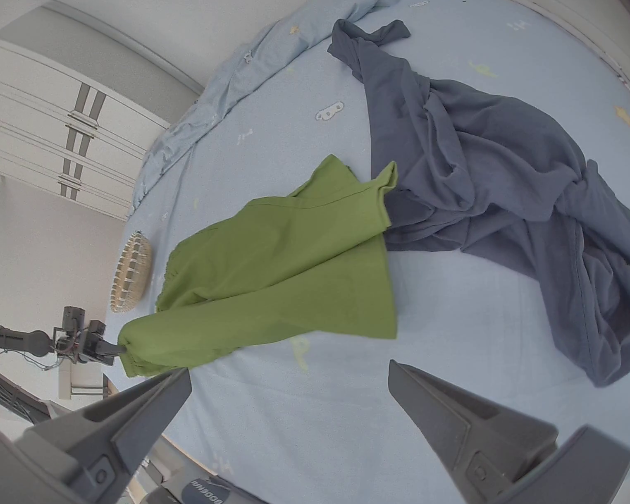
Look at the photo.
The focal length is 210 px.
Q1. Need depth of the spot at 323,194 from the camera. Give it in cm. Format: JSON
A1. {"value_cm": 27}

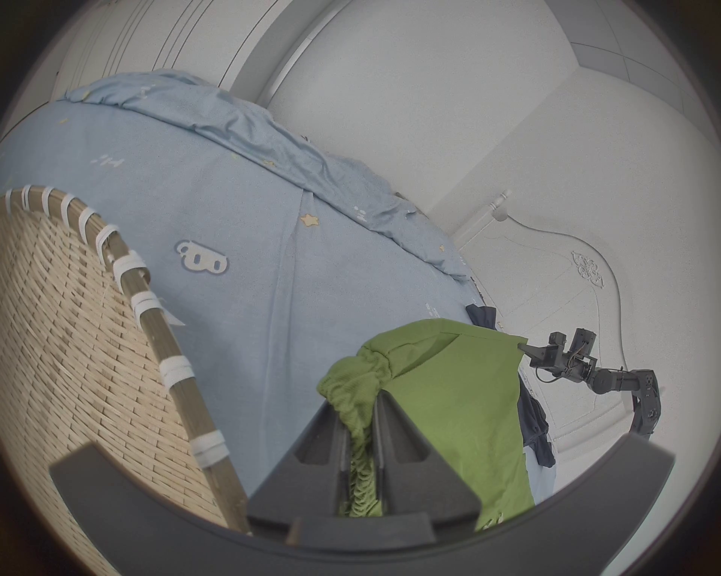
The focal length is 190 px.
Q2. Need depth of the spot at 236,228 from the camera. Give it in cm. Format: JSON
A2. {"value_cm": 19}

